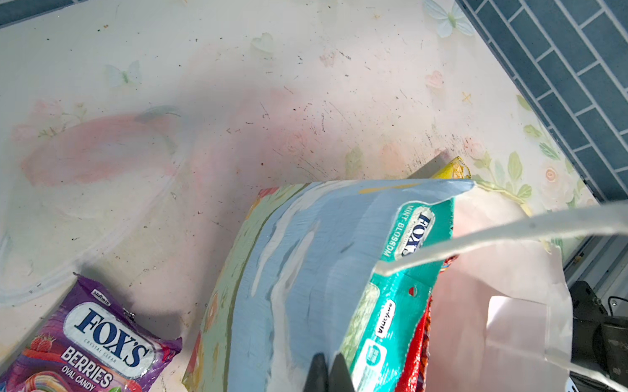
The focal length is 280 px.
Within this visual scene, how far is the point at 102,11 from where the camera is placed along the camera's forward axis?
1.294ft

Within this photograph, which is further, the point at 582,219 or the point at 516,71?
the point at 516,71

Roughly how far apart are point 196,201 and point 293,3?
1.082 ft

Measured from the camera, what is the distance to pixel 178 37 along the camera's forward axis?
40.7 cm

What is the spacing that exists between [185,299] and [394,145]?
0.350 metres

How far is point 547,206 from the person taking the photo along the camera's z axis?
47.9 centimetres

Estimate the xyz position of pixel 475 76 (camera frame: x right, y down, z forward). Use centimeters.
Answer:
(29.7, -20.5, 50.2)

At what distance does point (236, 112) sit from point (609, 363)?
525 mm

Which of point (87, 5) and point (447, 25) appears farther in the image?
point (447, 25)

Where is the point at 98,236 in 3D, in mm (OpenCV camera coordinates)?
(-247, 44, 338)

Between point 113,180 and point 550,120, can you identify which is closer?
point 113,180

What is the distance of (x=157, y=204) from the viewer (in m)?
0.356

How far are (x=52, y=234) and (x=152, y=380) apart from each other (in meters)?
0.189

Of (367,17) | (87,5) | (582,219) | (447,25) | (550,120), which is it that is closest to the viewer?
(582,219)

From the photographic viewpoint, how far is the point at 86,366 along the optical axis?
288mm

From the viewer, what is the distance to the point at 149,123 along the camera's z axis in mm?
375

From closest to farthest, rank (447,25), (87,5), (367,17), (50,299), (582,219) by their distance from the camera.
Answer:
(582,219)
(50,299)
(87,5)
(367,17)
(447,25)

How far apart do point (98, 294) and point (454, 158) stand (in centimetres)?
49.2

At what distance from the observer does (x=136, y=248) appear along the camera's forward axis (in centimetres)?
34.2

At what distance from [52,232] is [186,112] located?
0.640 feet

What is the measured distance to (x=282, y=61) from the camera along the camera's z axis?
430 millimetres

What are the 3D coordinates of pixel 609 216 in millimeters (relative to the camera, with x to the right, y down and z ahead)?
(113, 7, 102)

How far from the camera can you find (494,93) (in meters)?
0.502
